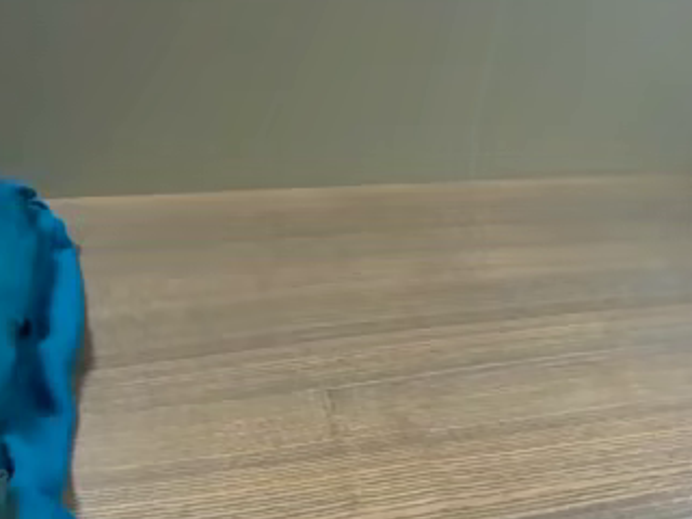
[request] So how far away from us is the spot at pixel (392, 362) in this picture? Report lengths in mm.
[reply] 415 millimetres.
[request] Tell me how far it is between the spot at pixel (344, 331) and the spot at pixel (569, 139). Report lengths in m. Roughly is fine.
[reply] It's about 0.35 metres.
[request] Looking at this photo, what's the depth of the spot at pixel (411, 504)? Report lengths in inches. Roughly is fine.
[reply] Depth: 13 inches.
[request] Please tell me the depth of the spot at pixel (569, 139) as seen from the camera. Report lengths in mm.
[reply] Depth: 664 millimetres.
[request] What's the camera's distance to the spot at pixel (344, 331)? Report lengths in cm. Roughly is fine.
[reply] Roughly 44 centimetres.
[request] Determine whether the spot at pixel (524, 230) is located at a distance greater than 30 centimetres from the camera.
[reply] Yes.
